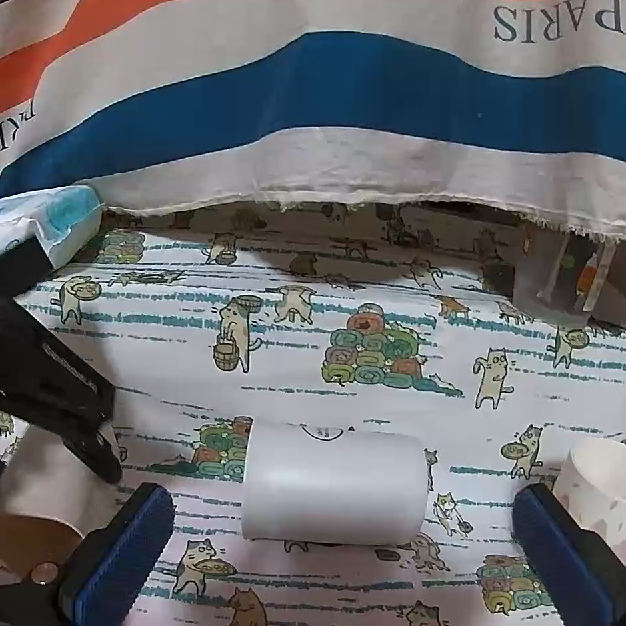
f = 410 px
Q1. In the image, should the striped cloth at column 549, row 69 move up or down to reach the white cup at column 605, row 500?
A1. Down.

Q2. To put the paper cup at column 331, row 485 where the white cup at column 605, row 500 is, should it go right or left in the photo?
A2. Right.

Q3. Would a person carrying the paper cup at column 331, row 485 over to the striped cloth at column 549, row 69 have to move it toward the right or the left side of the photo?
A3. Right.

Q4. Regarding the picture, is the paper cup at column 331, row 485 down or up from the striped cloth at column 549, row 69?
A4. Down.

